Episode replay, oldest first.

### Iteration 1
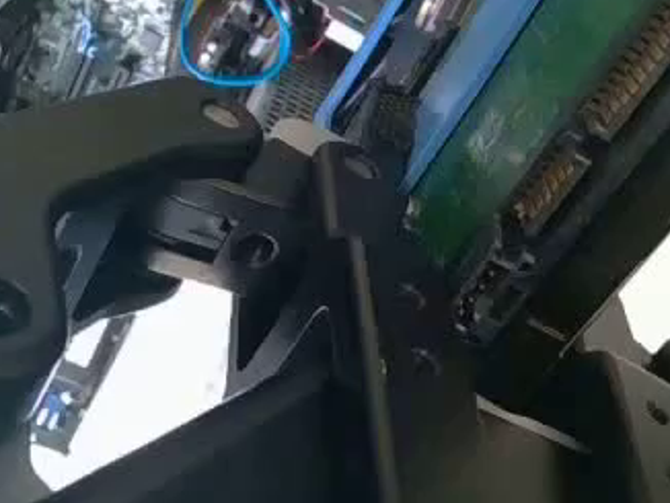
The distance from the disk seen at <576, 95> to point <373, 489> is 55 mm.

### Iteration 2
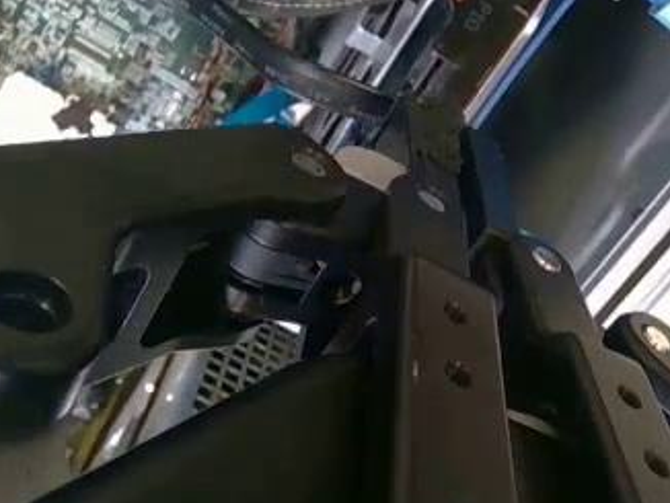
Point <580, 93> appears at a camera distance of 258 mm.
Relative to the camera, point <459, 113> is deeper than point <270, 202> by 52 mm.
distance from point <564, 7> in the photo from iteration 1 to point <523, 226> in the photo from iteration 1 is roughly 31 mm
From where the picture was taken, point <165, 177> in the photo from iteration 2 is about 96 mm away.
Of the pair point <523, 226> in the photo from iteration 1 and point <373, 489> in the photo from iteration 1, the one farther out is point <523, 226> in the photo from iteration 1.
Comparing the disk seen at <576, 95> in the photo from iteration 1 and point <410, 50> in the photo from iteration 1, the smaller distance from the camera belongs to the disk seen at <576, 95> in the photo from iteration 1.
